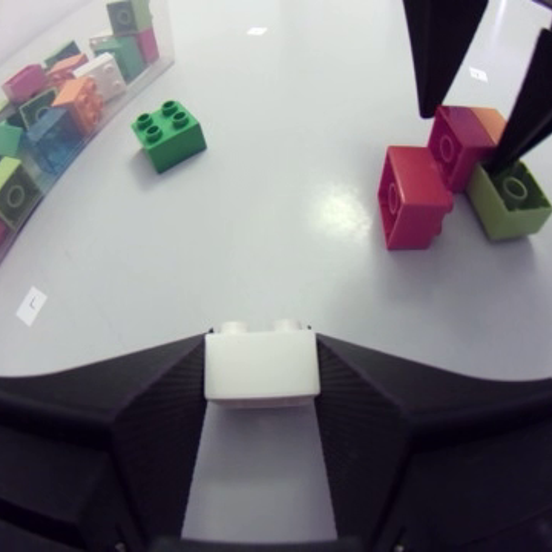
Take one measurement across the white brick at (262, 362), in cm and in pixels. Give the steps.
Real size ≈ 2.1 cm
Edges: (262, 331), (262, 404)
Size in the image = 404 - 331 = 73 px
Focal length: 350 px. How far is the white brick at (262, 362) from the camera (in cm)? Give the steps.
Depth = focal length × real size / size in the image = 350 × 2.1 / 73 = 10.1 cm
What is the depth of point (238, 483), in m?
0.10
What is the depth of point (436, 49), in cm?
12.8
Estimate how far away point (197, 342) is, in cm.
9.3
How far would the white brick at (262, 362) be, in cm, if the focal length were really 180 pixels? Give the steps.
Depth = focal length × real size / size in the image = 180 × 2.1 / 73 = 5.2 cm
